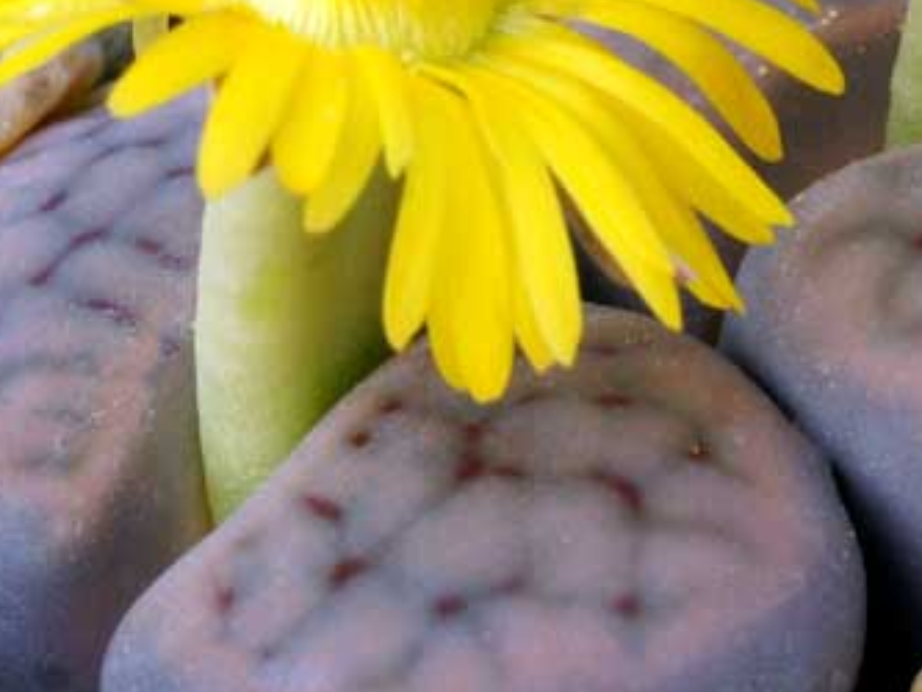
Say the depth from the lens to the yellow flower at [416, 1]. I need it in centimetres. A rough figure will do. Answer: Around 15 centimetres.
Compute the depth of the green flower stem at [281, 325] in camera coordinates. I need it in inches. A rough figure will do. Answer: Around 6 inches.
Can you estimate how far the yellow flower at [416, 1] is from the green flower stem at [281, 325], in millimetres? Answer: Around 12 millimetres.
